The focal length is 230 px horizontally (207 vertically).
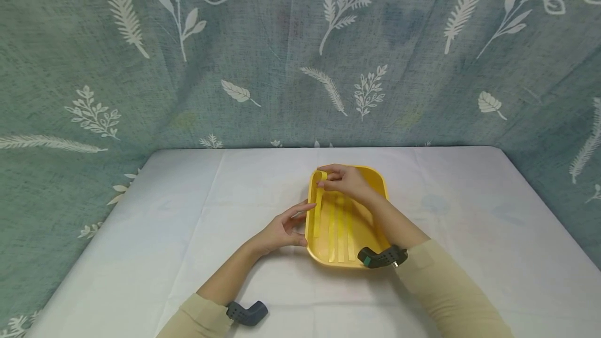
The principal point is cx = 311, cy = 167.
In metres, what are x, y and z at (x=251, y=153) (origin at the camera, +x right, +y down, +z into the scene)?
(-0.179, -0.047, 0.671)

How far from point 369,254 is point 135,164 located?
25.34 inches

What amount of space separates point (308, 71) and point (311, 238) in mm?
393

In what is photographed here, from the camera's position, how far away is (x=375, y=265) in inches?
14.01

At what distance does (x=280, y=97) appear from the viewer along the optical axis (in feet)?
1.78

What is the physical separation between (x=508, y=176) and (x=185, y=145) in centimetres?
89.3

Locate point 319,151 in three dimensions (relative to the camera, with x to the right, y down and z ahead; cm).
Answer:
(2.4, -5.5, 67.6)

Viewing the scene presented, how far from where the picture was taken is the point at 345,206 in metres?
0.52

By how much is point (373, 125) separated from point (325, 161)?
171mm

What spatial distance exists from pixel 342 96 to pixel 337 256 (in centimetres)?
41.2

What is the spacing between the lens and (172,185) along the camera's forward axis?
0.58 meters

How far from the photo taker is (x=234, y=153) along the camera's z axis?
0.67 metres

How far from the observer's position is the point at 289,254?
45.1 centimetres

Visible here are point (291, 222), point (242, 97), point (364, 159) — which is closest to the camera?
point (291, 222)

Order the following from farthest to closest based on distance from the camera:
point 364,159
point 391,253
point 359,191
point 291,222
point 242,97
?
point 364,159 → point 242,97 → point 291,222 → point 359,191 → point 391,253

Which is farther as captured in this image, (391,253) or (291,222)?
(291,222)

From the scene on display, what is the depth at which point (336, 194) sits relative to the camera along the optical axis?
1.759 ft

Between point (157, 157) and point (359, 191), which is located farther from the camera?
point (157, 157)

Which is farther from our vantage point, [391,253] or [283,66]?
[283,66]

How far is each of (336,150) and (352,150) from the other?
4.6 cm

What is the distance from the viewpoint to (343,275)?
42.3cm

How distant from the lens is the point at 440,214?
1.671 ft

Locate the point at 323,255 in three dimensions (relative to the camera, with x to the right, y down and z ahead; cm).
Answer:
(2.2, 19.1, 44.8)
